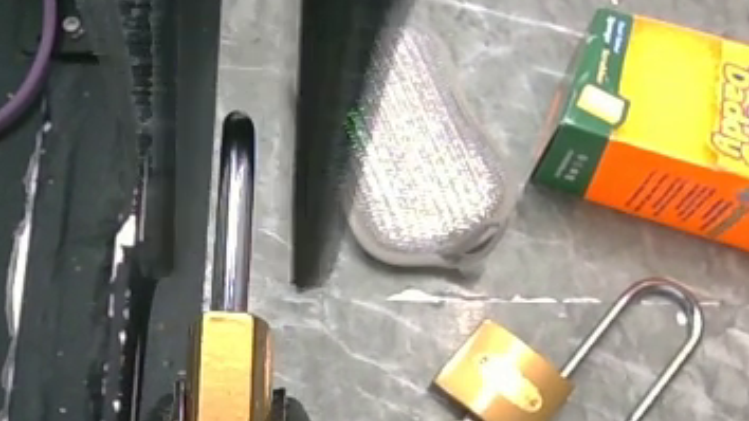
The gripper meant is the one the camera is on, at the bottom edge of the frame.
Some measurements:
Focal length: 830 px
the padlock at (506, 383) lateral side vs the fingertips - right
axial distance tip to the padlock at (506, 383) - 16.0 cm
